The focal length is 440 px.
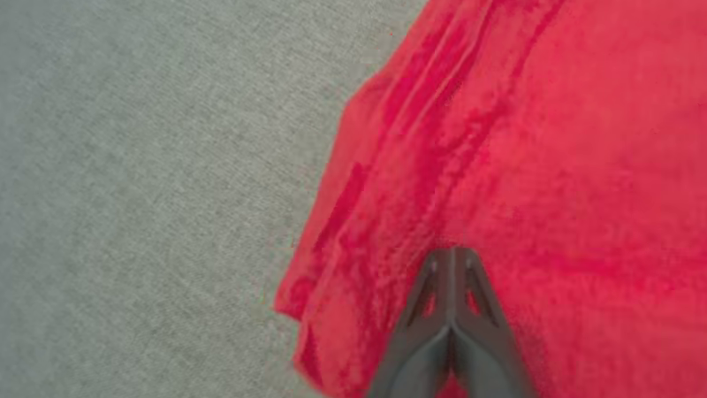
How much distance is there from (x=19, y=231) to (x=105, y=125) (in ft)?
0.17

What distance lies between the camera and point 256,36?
0.17 metres

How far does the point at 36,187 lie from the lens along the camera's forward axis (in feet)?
0.60

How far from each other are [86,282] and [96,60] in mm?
88

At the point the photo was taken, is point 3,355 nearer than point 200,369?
No

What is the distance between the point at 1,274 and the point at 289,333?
11.8cm

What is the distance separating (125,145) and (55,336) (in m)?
0.07

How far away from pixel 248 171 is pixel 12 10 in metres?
0.15

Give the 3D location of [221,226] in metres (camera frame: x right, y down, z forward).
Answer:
(-0.042, 0.010, 0.153)

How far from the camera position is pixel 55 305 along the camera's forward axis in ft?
0.55

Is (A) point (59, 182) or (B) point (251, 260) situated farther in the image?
(A) point (59, 182)

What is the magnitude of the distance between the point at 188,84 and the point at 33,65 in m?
0.08

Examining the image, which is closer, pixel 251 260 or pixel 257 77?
pixel 251 260

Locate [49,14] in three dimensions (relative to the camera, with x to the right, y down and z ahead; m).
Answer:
(-0.128, -0.078, 0.211)

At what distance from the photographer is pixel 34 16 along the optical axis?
213 mm

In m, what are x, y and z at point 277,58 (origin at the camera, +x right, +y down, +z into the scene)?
(-0.027, -0.050, 0.168)

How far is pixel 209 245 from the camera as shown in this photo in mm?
153

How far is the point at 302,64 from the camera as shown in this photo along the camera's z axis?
164 millimetres

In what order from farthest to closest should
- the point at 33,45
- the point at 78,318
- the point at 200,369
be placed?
the point at 33,45, the point at 78,318, the point at 200,369

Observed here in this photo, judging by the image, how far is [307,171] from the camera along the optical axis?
0.15m

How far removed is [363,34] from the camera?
6.34 inches

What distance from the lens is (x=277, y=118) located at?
159 mm

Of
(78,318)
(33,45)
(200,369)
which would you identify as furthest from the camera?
(33,45)
